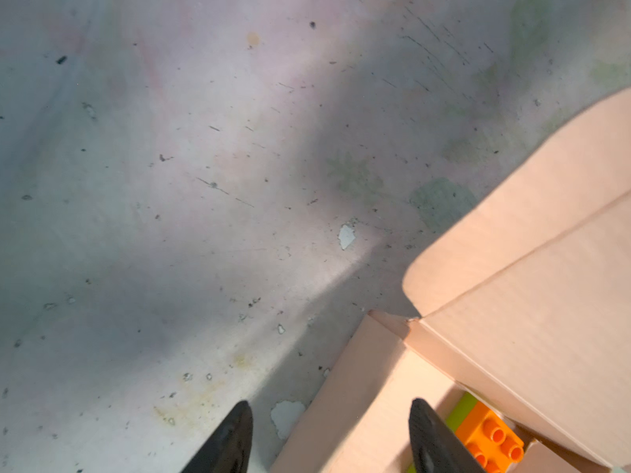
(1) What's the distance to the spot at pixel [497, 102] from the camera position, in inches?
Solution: Depth: 6.5 in.
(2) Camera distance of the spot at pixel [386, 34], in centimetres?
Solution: Roughly 15.7 cm from the viewpoint.
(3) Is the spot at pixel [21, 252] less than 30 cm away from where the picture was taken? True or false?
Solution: true
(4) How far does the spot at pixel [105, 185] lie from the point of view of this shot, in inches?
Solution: About 5.4 in.
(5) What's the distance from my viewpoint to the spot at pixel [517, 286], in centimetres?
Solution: The camera is 8.6 cm from the spot at pixel [517, 286].
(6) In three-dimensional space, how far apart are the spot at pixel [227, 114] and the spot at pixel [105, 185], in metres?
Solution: It's about 0.067 m.
